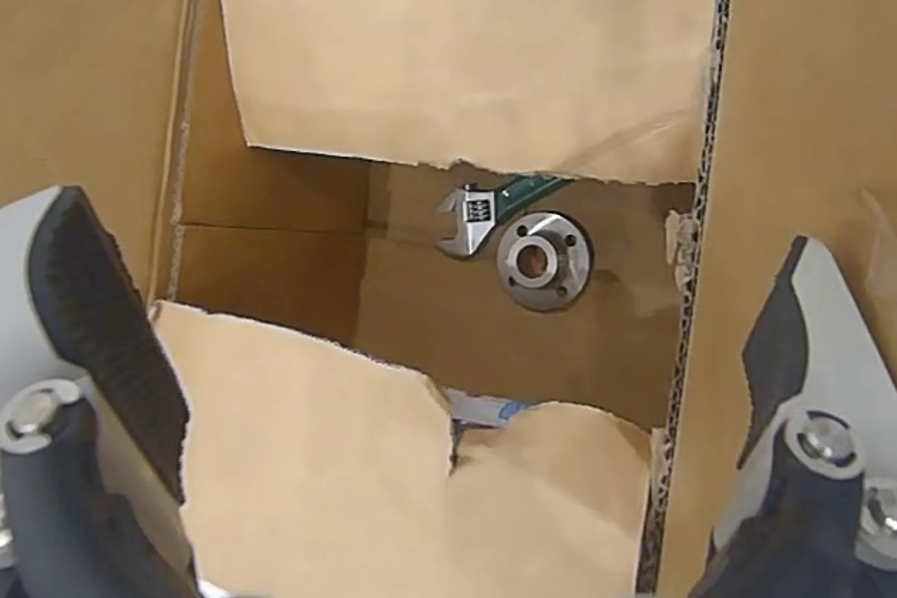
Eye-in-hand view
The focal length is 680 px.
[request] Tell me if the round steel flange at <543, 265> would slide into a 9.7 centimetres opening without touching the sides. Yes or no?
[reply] Yes
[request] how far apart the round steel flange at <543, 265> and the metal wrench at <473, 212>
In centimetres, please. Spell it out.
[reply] Five centimetres
